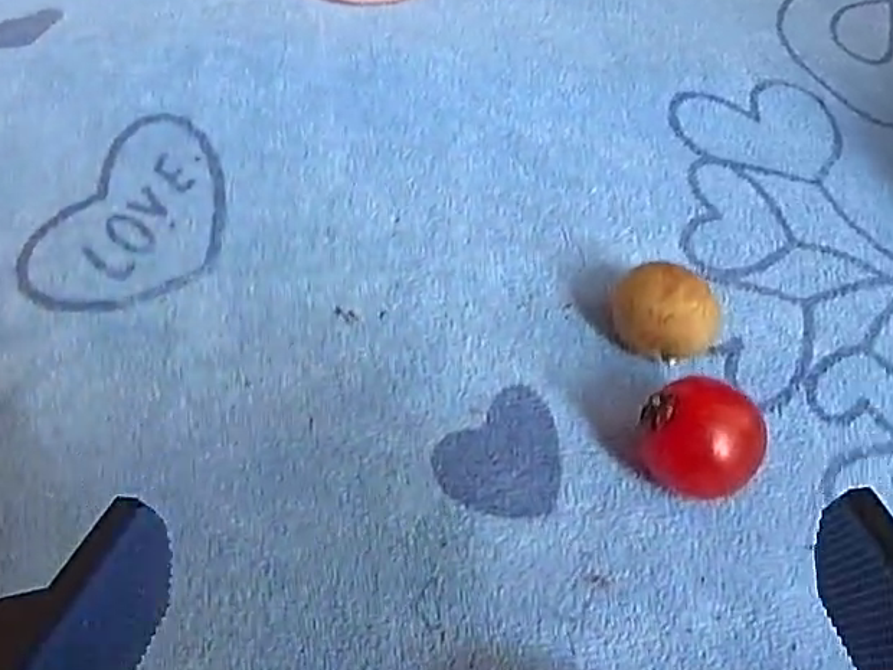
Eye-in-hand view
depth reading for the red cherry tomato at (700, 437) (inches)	7.4
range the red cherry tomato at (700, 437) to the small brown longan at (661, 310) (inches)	1.6
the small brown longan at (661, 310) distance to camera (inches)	8.6
